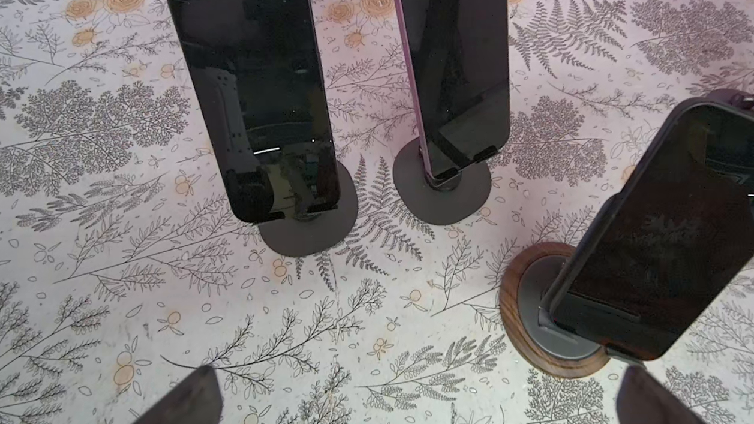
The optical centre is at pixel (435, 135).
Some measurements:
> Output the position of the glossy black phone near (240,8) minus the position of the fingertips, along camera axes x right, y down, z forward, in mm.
-96, -125, 121
